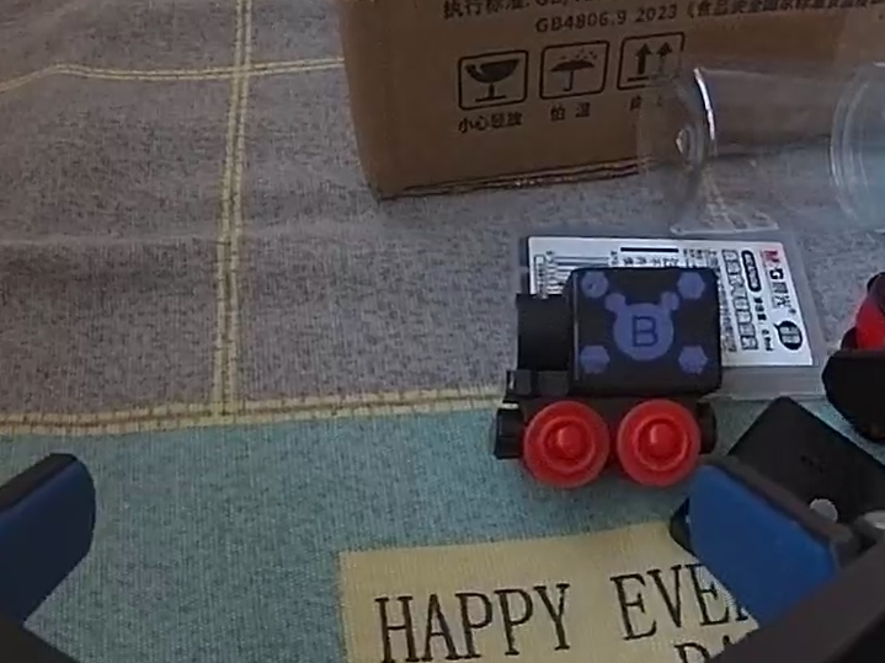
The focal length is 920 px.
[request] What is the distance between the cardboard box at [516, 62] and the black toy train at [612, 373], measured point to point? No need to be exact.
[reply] 10 cm
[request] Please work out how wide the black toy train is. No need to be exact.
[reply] 5 cm
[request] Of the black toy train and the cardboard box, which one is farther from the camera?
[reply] the cardboard box
